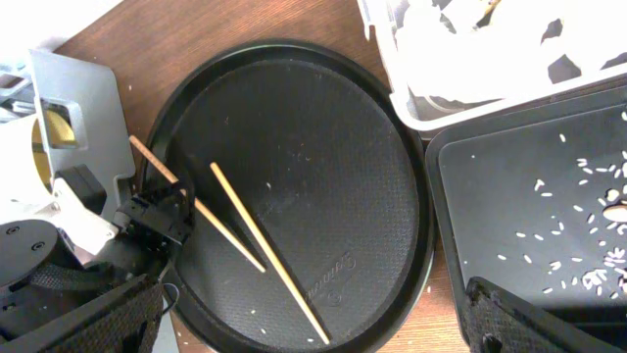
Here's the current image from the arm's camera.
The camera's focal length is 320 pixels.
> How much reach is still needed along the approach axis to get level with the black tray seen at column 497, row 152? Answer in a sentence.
To be level with the black tray seen at column 497, row 152, the gripper must still advance 7.2 inches.
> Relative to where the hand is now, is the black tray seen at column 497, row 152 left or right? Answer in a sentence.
From the hand's current position, the black tray seen at column 497, row 152 is to the right.
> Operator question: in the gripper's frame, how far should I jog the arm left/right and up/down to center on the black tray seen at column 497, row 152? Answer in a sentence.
In the gripper frame, pointing the fingers straight at the black tray seen at column 497, row 152 calls for a shift of 6.2 inches to the right and 0.9 inches down.
